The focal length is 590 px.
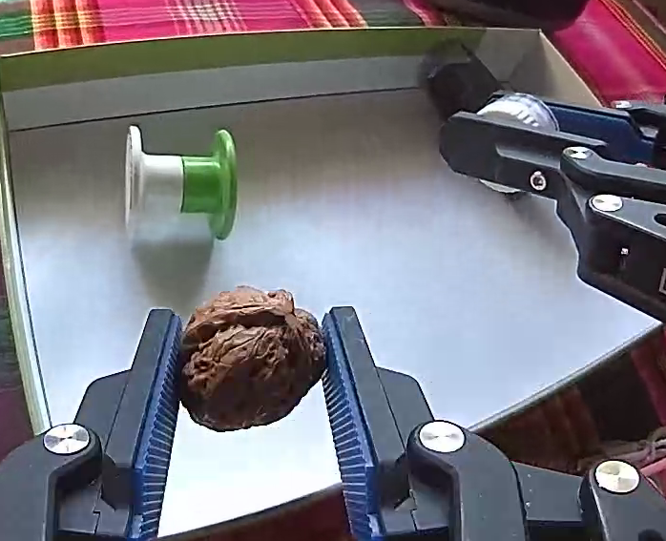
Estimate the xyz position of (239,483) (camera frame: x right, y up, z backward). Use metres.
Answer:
(-0.023, -0.058, -0.150)

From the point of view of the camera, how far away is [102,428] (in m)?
0.082

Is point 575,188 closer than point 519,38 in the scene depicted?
Yes

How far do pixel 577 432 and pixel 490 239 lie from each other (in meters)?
0.081

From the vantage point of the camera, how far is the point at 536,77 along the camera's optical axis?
0.263 metres

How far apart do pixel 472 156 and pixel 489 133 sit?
1.0cm

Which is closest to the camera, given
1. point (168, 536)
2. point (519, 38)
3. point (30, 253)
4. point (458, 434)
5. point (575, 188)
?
point (458, 434)

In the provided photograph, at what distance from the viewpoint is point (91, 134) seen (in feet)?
0.616

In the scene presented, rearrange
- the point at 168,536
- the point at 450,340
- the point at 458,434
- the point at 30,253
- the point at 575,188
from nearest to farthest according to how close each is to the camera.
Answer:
the point at 458,434 → the point at 168,536 → the point at 575,188 → the point at 30,253 → the point at 450,340

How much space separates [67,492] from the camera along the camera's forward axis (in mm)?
71

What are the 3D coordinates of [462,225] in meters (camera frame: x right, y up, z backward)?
(0.050, 0.016, -0.222)

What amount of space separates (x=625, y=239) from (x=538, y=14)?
0.238 metres

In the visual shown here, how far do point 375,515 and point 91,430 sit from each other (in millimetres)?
42

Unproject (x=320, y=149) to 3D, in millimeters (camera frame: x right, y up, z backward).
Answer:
(-5, 45, -217)

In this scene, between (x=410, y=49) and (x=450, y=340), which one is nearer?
(x=450, y=340)

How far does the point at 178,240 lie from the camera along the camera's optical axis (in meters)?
0.180

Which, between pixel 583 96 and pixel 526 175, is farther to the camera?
pixel 583 96

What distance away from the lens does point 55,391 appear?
14.4 centimetres

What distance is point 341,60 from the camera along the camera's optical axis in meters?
0.218

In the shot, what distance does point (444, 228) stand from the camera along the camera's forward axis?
218mm

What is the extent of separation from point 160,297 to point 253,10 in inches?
6.10

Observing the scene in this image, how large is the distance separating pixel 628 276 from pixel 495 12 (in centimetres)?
23.1

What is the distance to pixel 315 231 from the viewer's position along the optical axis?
0.198 meters
